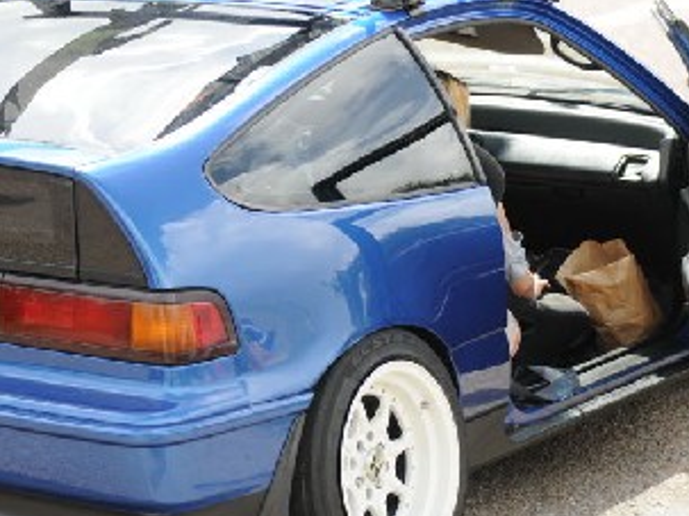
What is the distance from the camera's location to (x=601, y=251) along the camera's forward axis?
6.92 m

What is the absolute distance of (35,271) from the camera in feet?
16.1

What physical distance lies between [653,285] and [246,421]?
7.62 ft

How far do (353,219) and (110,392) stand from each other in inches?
31.4

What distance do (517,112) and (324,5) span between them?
165 centimetres

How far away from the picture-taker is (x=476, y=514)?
19.9 feet

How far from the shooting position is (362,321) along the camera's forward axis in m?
5.21

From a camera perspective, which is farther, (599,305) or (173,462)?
(599,305)

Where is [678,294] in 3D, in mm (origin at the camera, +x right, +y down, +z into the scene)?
(974, 107, 6853)

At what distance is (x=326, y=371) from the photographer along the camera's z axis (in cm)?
511

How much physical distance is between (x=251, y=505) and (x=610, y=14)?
11.5 meters

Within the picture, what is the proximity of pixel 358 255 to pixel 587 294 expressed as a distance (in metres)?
1.62

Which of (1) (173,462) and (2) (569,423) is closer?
(1) (173,462)

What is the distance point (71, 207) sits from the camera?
4855 mm

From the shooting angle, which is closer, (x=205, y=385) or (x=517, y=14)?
(x=205, y=385)

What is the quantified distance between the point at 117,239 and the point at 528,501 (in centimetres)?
179

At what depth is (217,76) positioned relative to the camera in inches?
211

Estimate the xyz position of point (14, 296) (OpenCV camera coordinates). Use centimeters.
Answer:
(-70, 8, 492)

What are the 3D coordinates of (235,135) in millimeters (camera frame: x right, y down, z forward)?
(-241, -271, 5143)

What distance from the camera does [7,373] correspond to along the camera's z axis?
193 inches

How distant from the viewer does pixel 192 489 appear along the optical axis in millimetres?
4832
